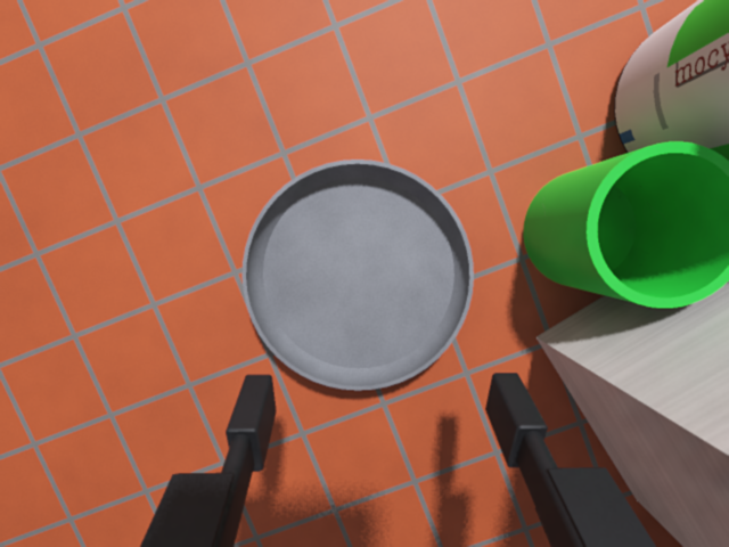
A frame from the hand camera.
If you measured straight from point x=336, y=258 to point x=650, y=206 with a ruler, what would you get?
14.1 cm.
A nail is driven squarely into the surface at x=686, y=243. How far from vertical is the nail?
90°.
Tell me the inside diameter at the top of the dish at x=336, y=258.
10.0 cm.
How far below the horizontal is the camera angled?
85°.
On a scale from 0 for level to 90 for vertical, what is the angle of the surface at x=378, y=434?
0°.
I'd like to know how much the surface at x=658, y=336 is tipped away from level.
90°.
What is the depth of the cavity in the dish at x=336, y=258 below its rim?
1.2 cm.
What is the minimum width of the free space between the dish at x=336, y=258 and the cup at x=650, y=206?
2.9 cm.
